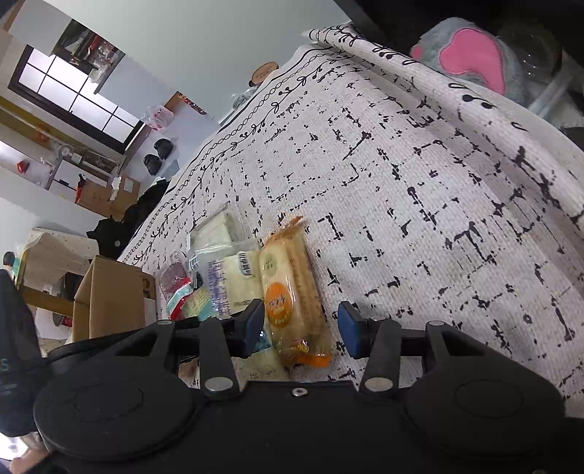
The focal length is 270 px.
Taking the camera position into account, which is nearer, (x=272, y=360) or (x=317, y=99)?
(x=272, y=360)

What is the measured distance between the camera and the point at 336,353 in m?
0.17

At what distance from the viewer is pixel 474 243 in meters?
0.13

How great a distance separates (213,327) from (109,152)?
341.8 centimetres

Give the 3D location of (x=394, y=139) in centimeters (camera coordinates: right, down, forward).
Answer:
(6.7, -7.3, 18.0)

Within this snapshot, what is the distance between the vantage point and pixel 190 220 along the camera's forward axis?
12.71 inches

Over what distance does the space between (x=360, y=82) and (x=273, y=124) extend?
0.347 ft

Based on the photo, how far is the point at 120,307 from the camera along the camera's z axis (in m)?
0.27

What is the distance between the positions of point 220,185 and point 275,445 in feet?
0.97

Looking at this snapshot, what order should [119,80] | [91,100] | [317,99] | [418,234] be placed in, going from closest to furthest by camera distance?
[418,234], [317,99], [119,80], [91,100]

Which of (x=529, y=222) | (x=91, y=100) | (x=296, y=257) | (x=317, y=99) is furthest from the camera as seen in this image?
(x=91, y=100)

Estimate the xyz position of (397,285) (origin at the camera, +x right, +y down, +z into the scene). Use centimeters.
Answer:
(5.7, 2.7, 15.2)

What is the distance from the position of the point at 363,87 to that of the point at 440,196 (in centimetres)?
13.0

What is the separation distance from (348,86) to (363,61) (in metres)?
0.06

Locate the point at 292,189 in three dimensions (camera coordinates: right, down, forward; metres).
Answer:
(-0.007, -0.042, 0.226)

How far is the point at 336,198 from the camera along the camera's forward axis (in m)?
0.20

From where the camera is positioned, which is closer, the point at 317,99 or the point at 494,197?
the point at 494,197

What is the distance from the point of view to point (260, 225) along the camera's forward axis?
0.24 m

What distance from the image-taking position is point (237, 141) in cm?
31.3

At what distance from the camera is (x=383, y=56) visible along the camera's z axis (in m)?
0.16

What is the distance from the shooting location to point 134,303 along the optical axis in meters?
0.29

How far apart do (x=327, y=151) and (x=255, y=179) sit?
77 millimetres

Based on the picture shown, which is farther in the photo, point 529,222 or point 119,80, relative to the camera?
point 119,80
